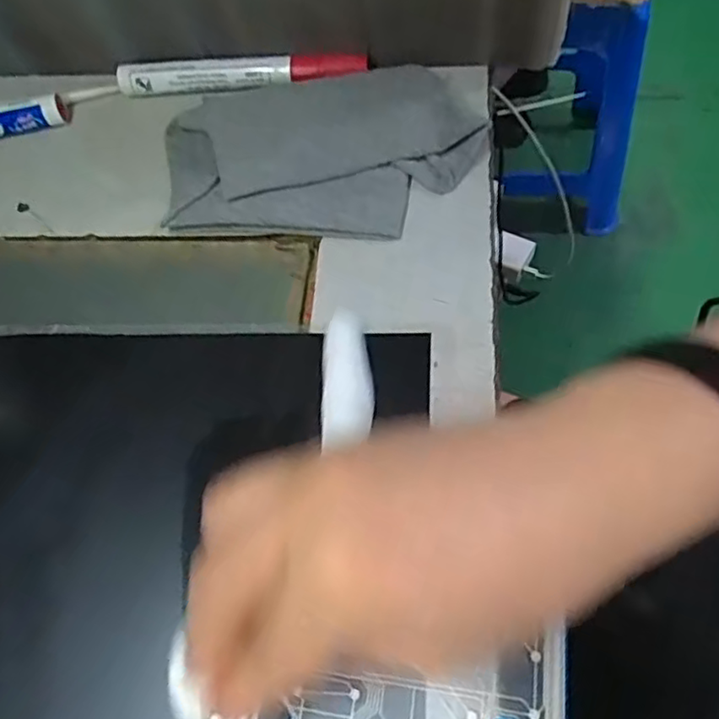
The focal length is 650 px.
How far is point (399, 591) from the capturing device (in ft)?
0.544

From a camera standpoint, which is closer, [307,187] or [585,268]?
[307,187]

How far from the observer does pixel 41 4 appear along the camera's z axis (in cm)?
34.5

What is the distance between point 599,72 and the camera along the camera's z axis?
1084 millimetres

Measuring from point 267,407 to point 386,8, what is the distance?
21.0 cm

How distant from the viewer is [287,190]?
0.317m

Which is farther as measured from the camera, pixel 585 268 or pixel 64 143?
pixel 585 268

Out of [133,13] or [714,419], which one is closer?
[714,419]

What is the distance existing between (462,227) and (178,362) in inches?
5.62

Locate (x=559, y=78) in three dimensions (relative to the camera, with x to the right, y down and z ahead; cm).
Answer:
(33.8, -47.5, 110.5)

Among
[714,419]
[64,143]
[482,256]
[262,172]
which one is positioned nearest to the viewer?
[714,419]

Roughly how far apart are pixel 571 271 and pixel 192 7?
101.3 cm

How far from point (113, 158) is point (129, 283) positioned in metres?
0.087

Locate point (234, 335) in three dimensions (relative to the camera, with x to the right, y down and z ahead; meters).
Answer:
(-0.055, -0.011, 0.285)

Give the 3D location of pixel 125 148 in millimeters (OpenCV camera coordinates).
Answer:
(-127, -114, 353)

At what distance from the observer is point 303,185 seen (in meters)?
0.318

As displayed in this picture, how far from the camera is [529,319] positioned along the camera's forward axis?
1.194m

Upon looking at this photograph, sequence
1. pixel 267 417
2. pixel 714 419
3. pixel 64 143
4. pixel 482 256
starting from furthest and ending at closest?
pixel 64 143 > pixel 482 256 > pixel 267 417 > pixel 714 419

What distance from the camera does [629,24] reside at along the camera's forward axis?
3.275ft

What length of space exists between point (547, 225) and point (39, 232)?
1212 millimetres

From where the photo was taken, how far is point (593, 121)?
1202mm

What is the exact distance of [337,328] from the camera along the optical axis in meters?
0.282

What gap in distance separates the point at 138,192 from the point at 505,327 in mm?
943
